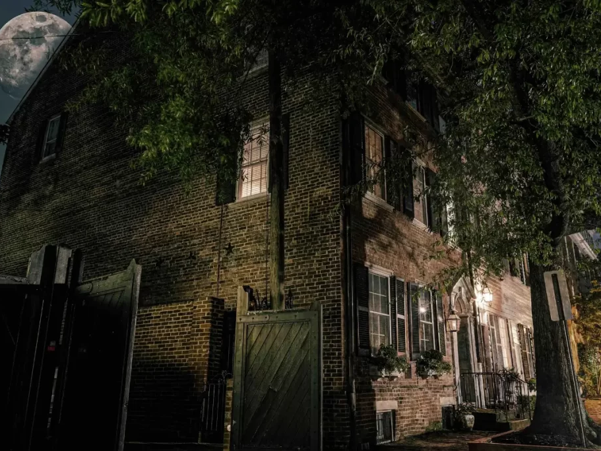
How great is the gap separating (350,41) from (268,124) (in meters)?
2.48

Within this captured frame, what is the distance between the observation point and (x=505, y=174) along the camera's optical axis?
10471 millimetres

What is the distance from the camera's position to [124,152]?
13932 mm

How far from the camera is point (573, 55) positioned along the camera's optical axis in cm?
763

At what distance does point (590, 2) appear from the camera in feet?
21.4

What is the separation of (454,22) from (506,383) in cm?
989

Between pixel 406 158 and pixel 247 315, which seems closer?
pixel 247 315

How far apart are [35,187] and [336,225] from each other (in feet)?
37.1

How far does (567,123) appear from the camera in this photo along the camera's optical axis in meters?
8.07

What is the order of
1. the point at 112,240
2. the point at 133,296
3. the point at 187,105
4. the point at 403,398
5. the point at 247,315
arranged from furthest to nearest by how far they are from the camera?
the point at 112,240 > the point at 403,398 > the point at 187,105 > the point at 247,315 > the point at 133,296

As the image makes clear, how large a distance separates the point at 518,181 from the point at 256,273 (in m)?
5.78

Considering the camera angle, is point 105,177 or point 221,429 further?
point 105,177

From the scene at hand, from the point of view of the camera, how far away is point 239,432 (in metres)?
6.66

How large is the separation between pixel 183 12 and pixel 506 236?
8.04m

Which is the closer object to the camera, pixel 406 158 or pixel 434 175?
pixel 406 158

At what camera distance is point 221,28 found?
27.3ft

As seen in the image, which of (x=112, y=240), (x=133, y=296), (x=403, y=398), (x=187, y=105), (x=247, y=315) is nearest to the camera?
(x=133, y=296)

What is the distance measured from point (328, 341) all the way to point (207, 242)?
151 inches

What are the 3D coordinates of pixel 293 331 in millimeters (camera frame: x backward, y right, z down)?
(-6613, -96, 1395)

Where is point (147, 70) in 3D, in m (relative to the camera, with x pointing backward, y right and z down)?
(-11.76, -3.60, -3.65)

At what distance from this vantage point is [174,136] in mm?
8526

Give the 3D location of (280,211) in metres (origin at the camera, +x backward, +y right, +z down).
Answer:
(-8.05, -0.32, -0.22)

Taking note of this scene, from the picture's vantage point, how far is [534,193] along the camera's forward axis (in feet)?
32.2
